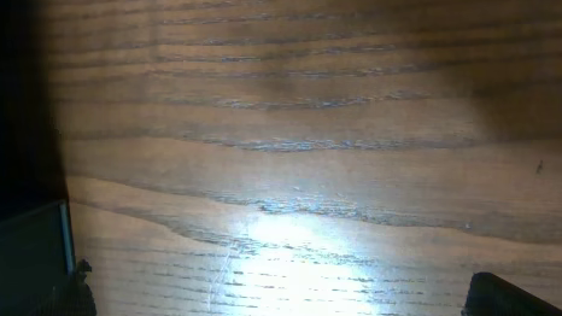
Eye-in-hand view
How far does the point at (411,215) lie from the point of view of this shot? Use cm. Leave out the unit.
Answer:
15.1
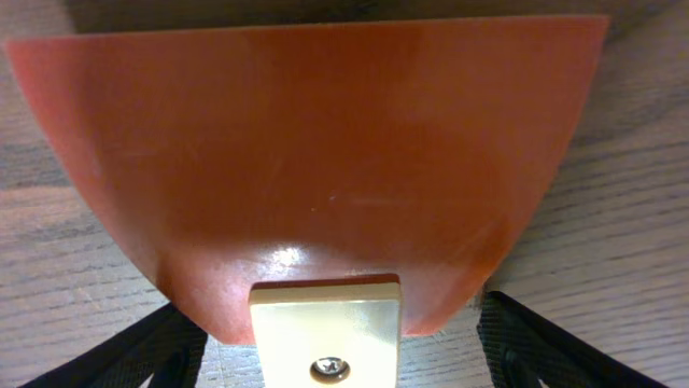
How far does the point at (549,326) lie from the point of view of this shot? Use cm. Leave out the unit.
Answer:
7.3
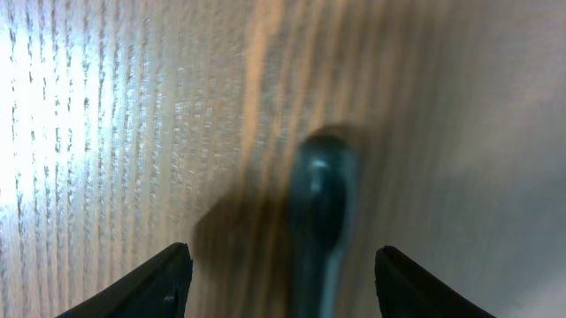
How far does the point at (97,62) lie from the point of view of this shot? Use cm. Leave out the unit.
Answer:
8.4
